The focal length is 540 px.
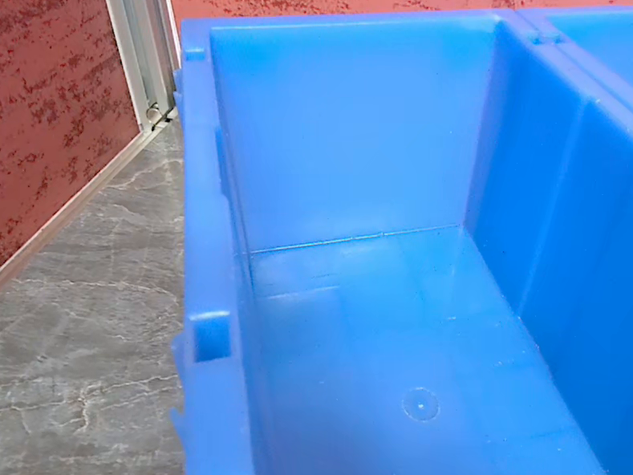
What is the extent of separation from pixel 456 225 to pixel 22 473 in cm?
24.2

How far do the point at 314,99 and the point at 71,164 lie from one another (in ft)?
0.799

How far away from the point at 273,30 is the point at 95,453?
18.3 centimetres

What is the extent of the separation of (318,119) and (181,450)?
0.159 meters

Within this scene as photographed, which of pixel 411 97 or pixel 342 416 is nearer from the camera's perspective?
pixel 342 416

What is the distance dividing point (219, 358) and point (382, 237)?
8.44 inches

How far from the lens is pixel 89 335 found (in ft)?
0.894

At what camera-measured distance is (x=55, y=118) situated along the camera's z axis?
42.1 centimetres

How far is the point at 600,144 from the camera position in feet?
0.655

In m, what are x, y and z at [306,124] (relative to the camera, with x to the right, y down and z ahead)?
(-0.003, -0.052, 0.283)

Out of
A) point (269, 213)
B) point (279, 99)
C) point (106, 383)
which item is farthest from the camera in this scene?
point (269, 213)

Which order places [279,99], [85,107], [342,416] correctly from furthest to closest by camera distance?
[85,107]
[279,99]
[342,416]

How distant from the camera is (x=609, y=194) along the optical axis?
0.638 ft

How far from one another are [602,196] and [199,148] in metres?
0.148

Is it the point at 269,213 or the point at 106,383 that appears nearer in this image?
the point at 106,383

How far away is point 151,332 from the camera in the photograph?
273mm

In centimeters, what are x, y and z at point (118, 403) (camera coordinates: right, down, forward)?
(-8.3, 6.7, 24.2)

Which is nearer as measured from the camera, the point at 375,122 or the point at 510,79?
the point at 510,79

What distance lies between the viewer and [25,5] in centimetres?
38.5

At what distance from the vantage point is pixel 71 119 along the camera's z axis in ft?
1.425

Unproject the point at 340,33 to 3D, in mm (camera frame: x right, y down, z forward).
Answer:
(13, -88, 264)

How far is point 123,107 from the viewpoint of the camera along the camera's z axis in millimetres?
490

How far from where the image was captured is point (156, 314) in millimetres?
282
